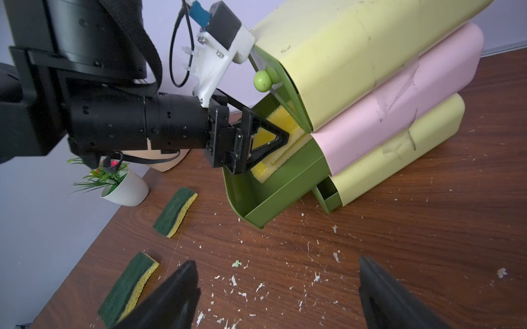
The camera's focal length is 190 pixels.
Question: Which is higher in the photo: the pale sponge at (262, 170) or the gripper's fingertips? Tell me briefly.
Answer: In the photo, the pale sponge at (262, 170) appears higher than the gripper's fingertips.

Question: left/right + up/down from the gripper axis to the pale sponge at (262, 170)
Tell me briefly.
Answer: Move 0.4 inches left and 2.0 inches down.

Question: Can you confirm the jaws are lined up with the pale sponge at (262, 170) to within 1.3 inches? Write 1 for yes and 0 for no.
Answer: 0

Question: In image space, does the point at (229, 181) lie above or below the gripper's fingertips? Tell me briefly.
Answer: The point at (229, 181) appears above the gripper's fingertips in the image.

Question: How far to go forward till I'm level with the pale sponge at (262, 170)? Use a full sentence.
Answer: Projected onto the approach axis, the distance from the fingertips to the pale sponge at (262, 170) comes to 7.6 inches.

